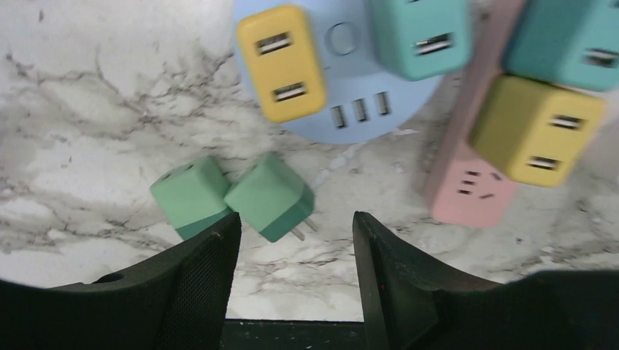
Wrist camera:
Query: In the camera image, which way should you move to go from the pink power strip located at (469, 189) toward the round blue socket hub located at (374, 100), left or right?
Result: left
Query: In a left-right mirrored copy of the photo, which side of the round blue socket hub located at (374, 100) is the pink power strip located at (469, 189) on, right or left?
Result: left
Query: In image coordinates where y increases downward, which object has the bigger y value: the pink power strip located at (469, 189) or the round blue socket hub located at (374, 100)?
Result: the pink power strip
